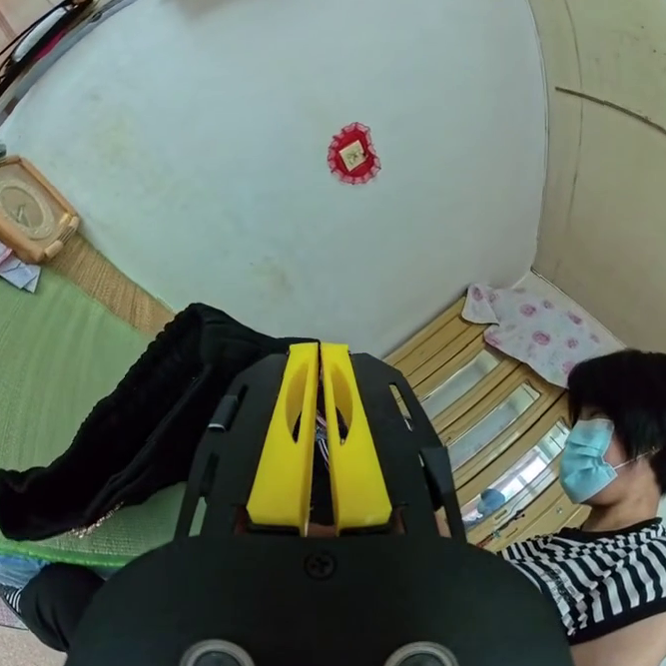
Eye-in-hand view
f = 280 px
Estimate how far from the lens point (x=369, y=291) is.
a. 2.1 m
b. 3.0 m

a

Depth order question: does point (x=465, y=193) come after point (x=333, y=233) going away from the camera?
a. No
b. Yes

b

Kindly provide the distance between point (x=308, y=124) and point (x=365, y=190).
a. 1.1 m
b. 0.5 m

b

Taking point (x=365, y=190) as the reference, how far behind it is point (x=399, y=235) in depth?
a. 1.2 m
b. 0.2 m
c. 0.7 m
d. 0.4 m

d

